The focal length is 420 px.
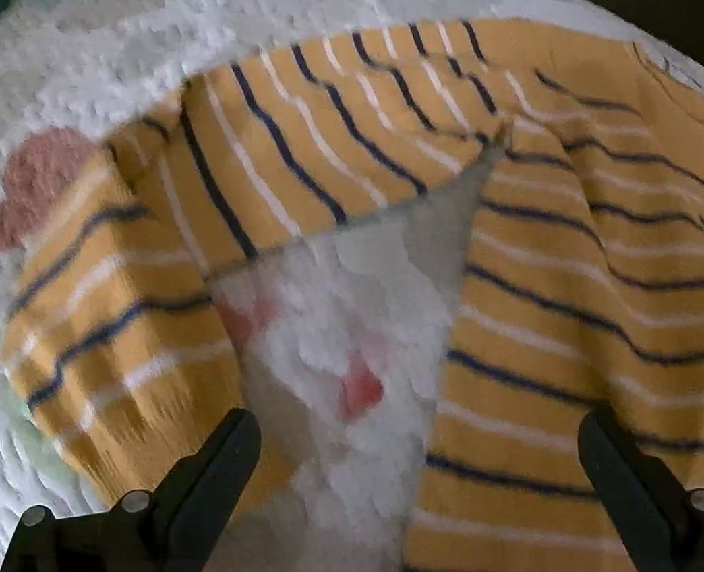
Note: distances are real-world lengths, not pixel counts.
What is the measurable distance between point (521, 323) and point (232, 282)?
11.7cm

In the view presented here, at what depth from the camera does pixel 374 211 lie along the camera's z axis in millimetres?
183

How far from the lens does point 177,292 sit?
144mm

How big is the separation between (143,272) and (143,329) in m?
0.02

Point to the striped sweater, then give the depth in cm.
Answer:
(612,313), 15.8 cm

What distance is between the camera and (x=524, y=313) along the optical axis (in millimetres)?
160

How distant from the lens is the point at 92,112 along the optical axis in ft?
0.66

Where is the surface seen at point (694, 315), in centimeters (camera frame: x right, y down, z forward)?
(16.4, 1.4, 15.2)

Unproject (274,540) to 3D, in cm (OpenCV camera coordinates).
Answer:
(-3.0, 8.8, 12.5)

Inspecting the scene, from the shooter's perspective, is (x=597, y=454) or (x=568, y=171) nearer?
(x=597, y=454)

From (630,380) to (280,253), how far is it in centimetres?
15.8

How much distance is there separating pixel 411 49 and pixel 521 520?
0.27 metres

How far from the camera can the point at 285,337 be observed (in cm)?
15.7

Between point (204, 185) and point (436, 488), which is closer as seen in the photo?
point (436, 488)

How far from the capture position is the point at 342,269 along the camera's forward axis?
0.17 metres

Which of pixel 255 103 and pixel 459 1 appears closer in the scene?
pixel 255 103

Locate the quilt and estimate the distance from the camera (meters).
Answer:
[120,44], 0.231 meters

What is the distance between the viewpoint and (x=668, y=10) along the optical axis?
31.9cm

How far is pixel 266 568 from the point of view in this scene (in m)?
0.12
